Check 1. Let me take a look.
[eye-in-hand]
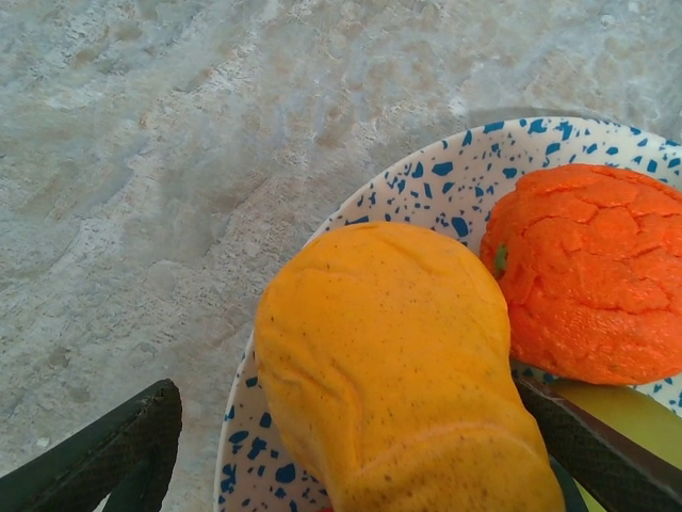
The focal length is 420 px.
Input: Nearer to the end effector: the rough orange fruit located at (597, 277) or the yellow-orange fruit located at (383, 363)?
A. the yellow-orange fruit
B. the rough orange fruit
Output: A
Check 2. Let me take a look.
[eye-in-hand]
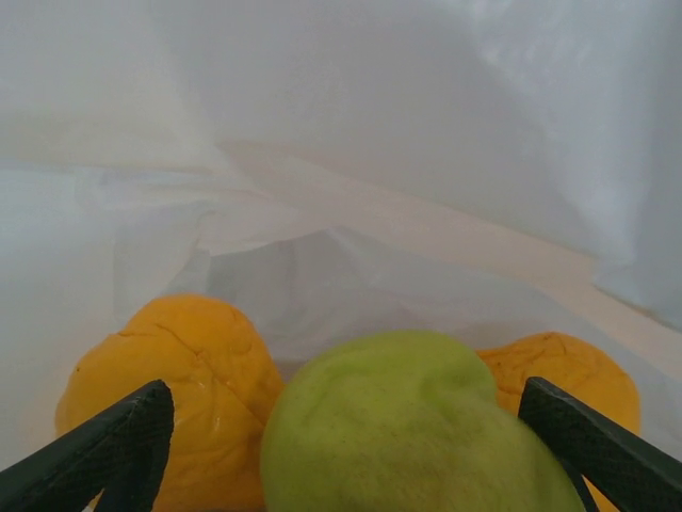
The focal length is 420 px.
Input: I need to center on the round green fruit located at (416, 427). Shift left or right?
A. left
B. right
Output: B
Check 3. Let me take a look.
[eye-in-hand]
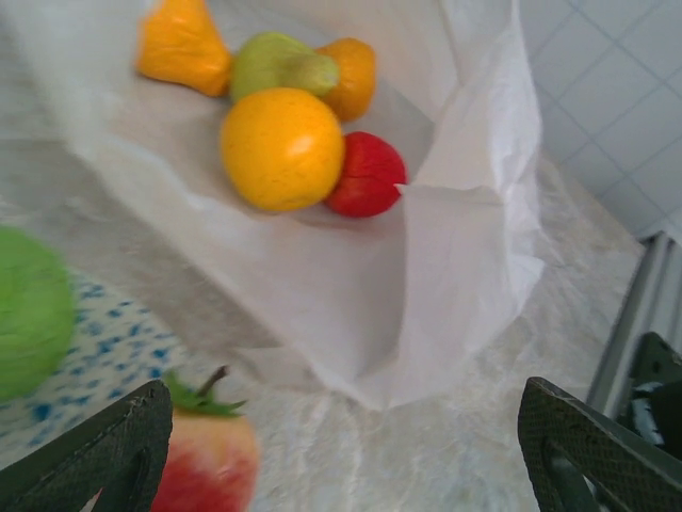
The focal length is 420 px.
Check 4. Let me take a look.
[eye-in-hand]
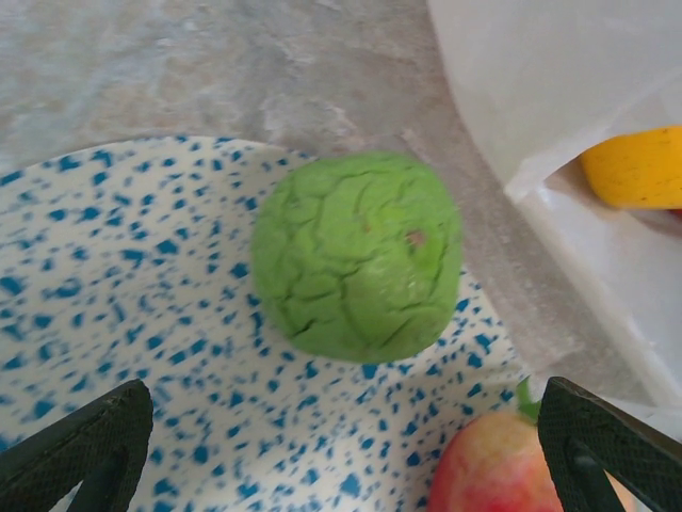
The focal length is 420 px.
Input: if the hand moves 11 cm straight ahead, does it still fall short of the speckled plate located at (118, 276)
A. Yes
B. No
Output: B
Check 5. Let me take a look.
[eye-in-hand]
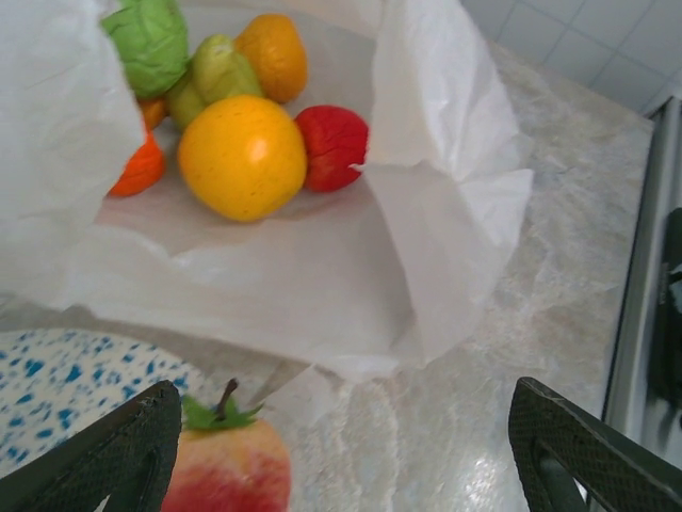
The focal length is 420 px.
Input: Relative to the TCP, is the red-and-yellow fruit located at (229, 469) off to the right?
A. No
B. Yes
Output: A
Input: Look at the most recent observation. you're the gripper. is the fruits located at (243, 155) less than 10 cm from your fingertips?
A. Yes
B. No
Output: B
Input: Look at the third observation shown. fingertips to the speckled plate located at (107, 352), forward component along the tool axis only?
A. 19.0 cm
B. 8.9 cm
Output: B
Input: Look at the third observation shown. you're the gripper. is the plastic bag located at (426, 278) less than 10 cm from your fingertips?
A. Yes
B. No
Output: B
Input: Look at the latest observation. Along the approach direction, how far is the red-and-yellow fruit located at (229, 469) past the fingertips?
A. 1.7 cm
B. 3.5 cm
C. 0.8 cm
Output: B
